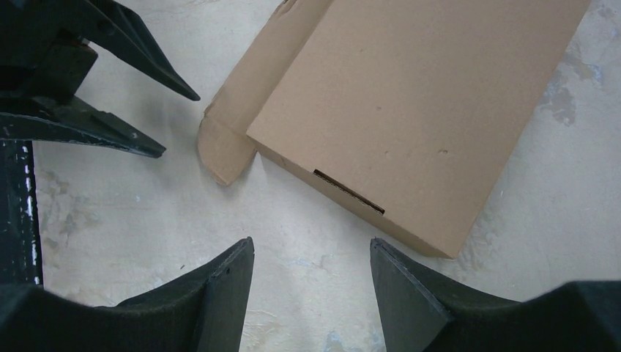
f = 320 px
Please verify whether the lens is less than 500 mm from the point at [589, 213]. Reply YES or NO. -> YES
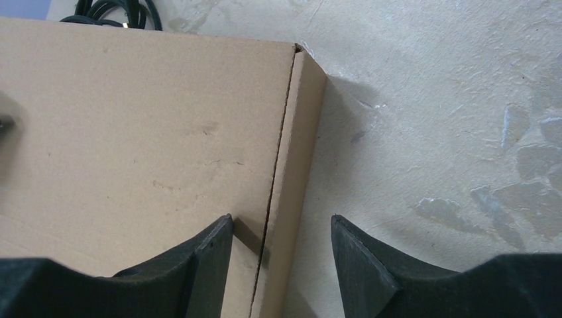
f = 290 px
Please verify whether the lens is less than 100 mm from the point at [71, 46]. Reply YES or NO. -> NO
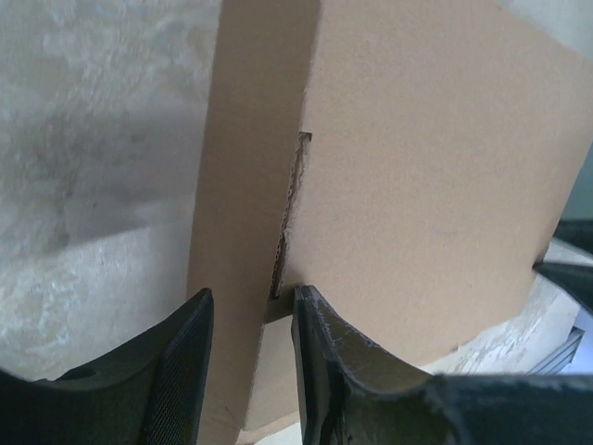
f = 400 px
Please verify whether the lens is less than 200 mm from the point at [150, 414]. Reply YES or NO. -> YES
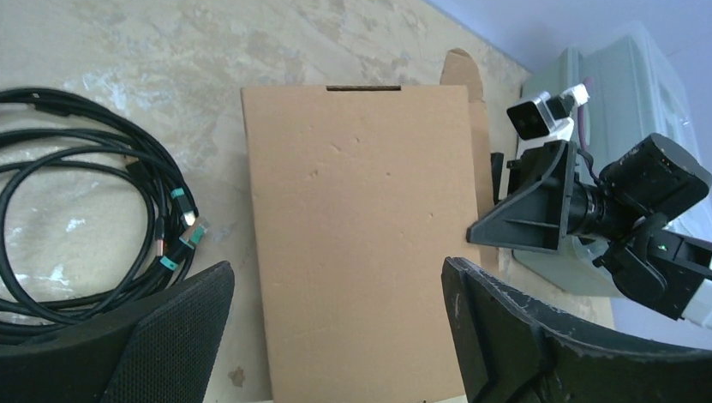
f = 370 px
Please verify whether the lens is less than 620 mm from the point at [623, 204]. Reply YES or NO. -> YES
